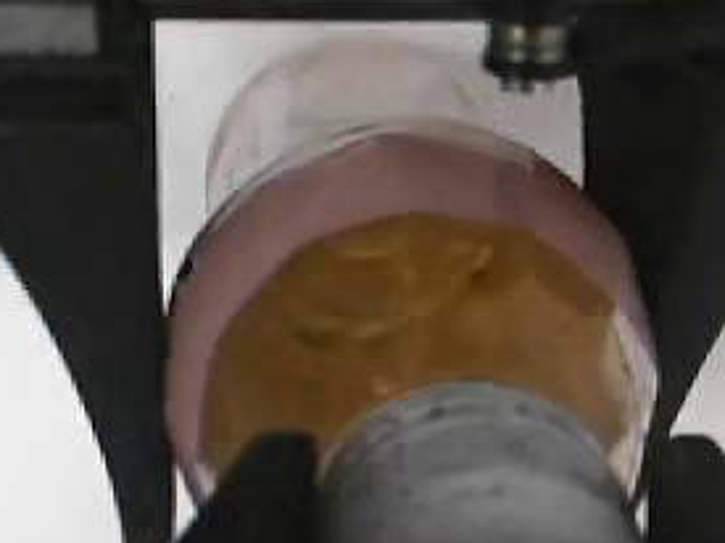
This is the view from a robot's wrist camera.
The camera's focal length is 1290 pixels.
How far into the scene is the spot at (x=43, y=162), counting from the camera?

Approximately 0.143 m

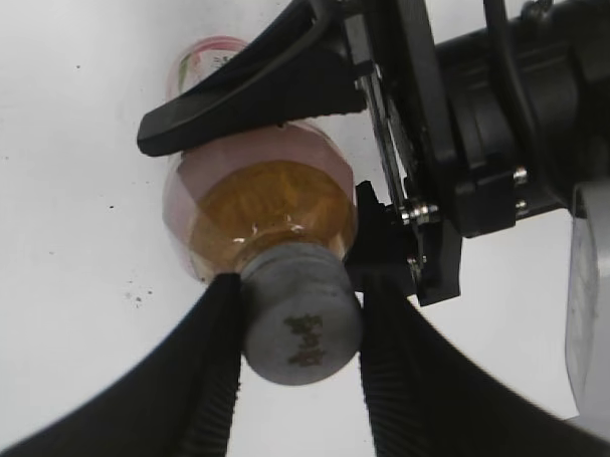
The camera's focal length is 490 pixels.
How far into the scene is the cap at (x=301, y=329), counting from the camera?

Approximately 0.109 m

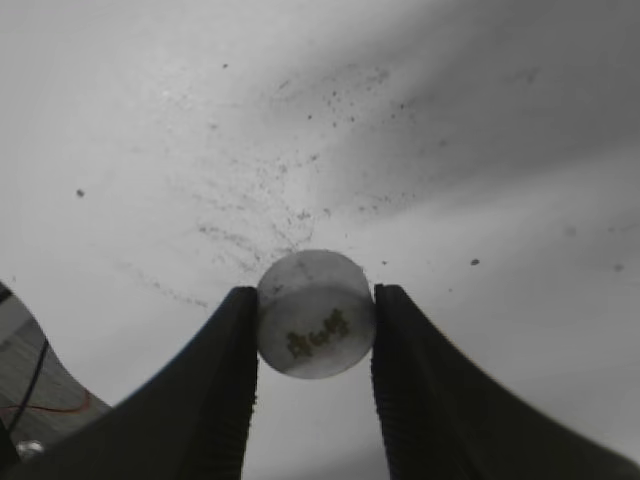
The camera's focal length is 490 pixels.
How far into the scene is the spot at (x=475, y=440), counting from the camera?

Approximately 0.062 m

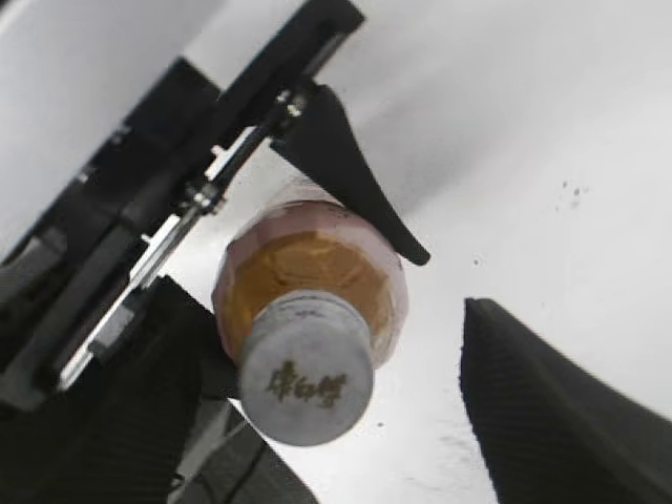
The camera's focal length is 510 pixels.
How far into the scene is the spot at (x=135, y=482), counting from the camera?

Approximately 0.084 m

